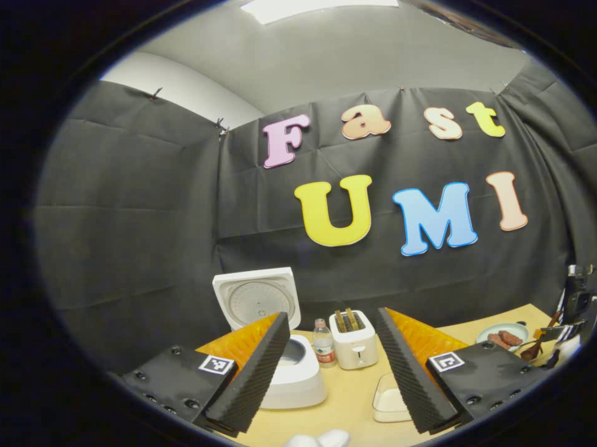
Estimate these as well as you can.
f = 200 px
point-to-point distance the point at 262,189–the small bottle at pixel 323,351: 91 centimetres.
real distance the point at 377,113 to the point at 227,93: 239 centimetres.
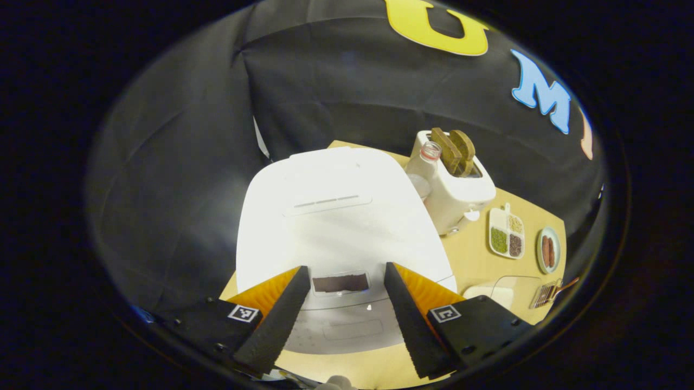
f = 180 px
point-to-point distance the point at 263,316–the white rice cooker at pixel 336,216: 15 centimetres.
real distance the point at 275,170 to the dark rectangular panel at pixel 340,283: 21 centimetres.
